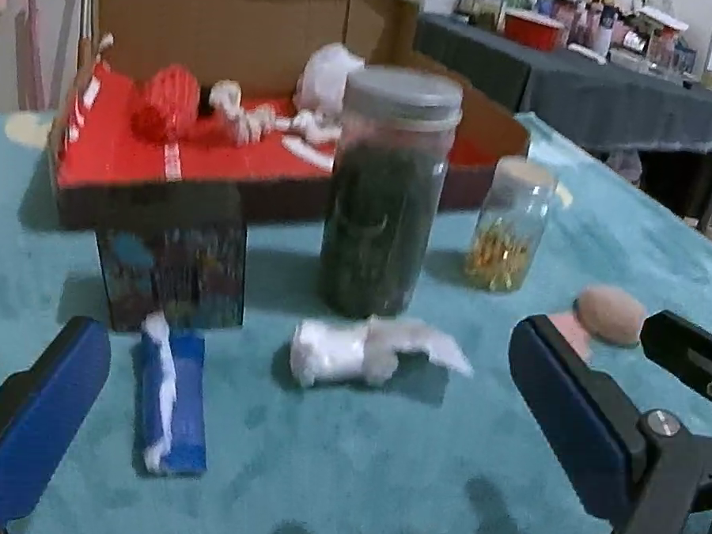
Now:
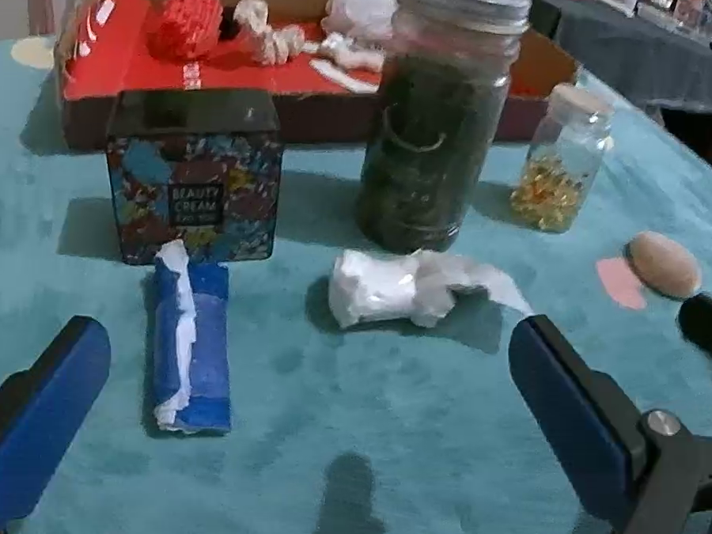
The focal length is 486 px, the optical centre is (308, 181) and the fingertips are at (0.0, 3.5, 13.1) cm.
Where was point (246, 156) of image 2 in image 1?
[215, 244]
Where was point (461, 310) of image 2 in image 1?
[407, 370]
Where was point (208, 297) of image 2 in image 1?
[186, 361]
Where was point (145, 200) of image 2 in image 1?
[131, 280]
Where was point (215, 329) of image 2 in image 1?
[193, 388]
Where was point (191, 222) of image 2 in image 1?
[171, 298]
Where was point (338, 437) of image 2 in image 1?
[298, 478]
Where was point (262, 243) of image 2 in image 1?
[233, 314]
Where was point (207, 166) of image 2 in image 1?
[183, 253]
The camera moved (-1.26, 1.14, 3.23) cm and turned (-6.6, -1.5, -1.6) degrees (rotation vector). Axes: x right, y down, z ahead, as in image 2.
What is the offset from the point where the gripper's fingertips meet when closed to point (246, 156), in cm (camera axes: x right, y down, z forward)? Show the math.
In image 1: (215, 244)
Lens distortion: small
Corrected for the turn = (215, 244) rotated by (6.6, 1.5, 1.6) degrees = (228, 185)
Shift in y = 185 − 156 = 29 px
Pixels from centre = 185 − 181 = 4 px
Depth = (focal length × move down − pixels from centre × move ahead) / shift = (486 × 1.14 − 4 × 3.23) / 29 = (554.04 − 12.92) / 29 = 541.12 / 29 = 18.7 cm
Right of the camera = (x − centre x) × depth / focal length = (246 − 308) × 18.7 / 486 = -2.4 cm
Down from the camera = (y − centre y) × depth / focal length = (156 − 181) × 18.7 / 486 = -1.0 cm
Offset = (right, down, depth) − fingertips = (-2.4, -1.0, 18.7) − (0.0, 3.5, 13.1) = (-2.4, -4.5, 5.6) cm
Between the fingers? no
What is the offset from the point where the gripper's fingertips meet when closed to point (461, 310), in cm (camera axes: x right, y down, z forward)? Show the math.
In image 1: (407, 370)
Lens distortion: large, but it has little effect on this depth
Corrected for the turn = (407, 370) rotated by (6.6, 1.5, 1.6) degrees = (412, 312)
Shift in x = 412 − 461 = -49 px
Pixels from centre = 412 − 308 = 104 px
Depth = (focal length × move right − pixels from centre × move ahead) / shift = (486 × (-1.26) − 104 × 3.23) / (-49) = (-612.36 − 335.92) / (-49) = -948.28 / (-49) = 19.4 cm
Right of the camera ≈ 6.4 cm
Down from the camera ≈ 5.4 cm
Offset = (right, down, depth) − fingertips = (6.4, 5.4, 19.4) − (0.0, 3.5, 13.1) = (6.4, 1.9, 6.3) cm
Between the fingers? no
